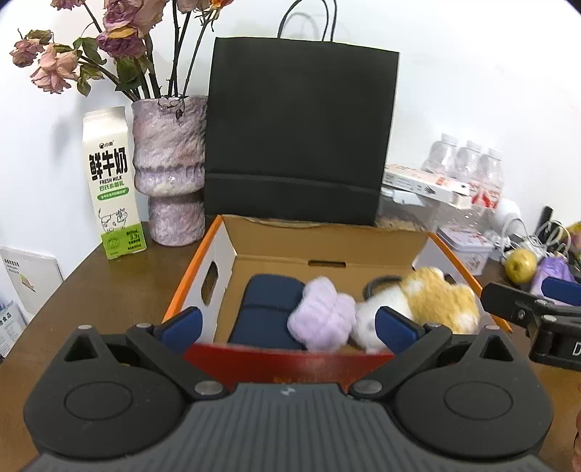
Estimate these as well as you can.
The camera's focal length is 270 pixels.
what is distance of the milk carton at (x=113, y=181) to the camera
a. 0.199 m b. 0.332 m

b

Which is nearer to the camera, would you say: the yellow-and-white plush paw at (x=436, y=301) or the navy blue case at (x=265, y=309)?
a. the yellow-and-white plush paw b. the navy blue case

a

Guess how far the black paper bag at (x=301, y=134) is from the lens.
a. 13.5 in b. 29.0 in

a

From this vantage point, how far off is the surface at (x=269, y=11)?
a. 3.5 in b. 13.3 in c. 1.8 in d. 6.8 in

b

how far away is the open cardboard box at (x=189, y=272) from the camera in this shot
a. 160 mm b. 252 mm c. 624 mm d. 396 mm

b

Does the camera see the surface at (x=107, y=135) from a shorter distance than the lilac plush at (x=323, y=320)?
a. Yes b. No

b

